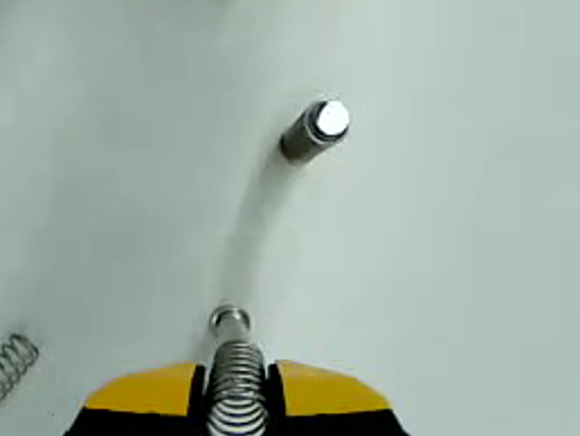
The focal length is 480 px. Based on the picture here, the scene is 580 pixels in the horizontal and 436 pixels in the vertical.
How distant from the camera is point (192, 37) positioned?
201 millimetres

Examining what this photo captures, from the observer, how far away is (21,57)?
0.186 metres

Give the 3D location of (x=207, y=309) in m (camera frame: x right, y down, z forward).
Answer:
(-0.035, 0.040, 0.201)

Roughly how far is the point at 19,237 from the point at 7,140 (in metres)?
0.045

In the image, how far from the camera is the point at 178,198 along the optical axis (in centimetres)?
19.9

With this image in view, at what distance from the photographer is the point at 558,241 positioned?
0.768 ft

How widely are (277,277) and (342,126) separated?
81 millimetres

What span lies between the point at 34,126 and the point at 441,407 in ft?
0.780

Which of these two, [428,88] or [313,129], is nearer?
[313,129]

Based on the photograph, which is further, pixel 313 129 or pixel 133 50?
pixel 133 50

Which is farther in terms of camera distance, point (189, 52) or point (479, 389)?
point (479, 389)

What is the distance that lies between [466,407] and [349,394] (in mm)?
165

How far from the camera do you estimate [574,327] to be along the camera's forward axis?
236 millimetres

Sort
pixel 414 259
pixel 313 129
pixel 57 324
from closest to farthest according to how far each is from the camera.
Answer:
1. pixel 313 129
2. pixel 57 324
3. pixel 414 259

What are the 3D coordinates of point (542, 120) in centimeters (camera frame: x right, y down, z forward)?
(14.2, -4.9, 23.4)

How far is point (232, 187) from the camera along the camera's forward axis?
203mm

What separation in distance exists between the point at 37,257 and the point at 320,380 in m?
0.146

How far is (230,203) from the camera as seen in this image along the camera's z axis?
203mm

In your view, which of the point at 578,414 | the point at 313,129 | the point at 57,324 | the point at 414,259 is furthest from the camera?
the point at 578,414

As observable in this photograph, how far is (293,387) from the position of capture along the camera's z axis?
99 millimetres

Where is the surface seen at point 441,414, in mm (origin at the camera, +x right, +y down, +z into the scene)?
(78, 102, 220)

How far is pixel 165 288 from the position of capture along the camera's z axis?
19.8cm

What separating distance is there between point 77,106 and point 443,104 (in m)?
0.174
